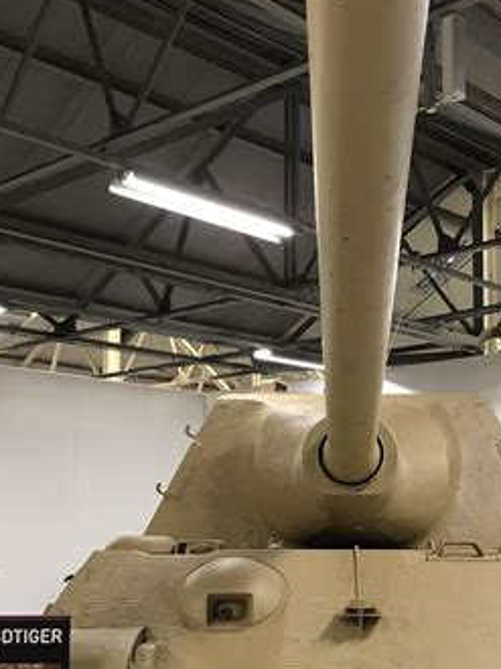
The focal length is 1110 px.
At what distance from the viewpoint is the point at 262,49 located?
1025cm

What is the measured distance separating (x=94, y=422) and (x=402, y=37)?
14.1 m

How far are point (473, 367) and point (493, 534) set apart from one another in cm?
927

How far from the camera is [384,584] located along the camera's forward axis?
17.2 feet

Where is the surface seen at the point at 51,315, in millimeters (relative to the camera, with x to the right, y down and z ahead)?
(-2622, -237, 14943)

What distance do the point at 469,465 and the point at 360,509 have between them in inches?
52.1

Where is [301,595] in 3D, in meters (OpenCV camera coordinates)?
(0.24, 1.25, 5.22)

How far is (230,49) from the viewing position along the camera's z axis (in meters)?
10.1

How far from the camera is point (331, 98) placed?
278 centimetres

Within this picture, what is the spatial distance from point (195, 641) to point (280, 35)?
6137 mm

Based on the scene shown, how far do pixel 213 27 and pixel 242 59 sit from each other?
0.60 m

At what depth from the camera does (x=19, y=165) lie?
446 inches

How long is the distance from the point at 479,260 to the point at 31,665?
10539 millimetres

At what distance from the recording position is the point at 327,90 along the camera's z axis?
9.08ft

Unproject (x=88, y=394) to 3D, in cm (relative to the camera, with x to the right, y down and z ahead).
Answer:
(-237, 89, 1637)

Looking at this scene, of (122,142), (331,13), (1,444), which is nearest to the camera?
(331,13)

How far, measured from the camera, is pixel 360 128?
2870mm

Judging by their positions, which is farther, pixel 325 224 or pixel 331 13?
pixel 325 224

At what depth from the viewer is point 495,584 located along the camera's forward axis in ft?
17.2

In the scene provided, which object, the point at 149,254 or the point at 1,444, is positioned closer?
the point at 149,254

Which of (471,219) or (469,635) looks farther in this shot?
(471,219)

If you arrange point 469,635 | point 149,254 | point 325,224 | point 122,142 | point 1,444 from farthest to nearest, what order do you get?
point 1,444 > point 149,254 > point 122,142 > point 469,635 > point 325,224

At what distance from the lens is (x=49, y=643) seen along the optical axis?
4413mm
